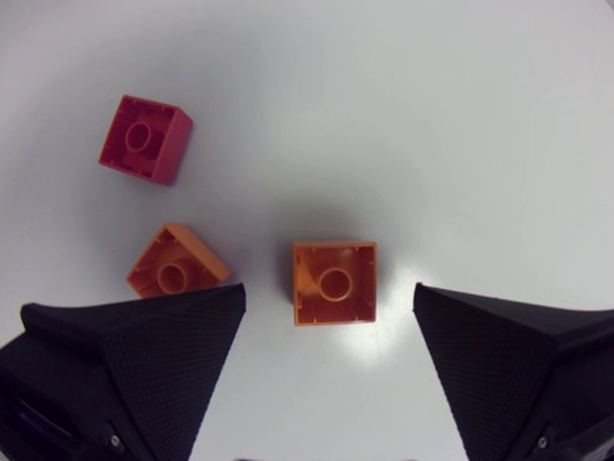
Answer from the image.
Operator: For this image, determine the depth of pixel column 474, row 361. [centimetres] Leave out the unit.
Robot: 6.4
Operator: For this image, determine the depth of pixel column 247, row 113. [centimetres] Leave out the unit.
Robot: 12.7
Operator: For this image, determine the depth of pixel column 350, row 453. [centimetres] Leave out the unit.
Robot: 13.9
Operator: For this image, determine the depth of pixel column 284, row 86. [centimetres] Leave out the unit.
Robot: 12.7
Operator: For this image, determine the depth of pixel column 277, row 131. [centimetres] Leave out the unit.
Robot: 12.8
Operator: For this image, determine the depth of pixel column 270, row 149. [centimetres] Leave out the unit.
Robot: 12.9
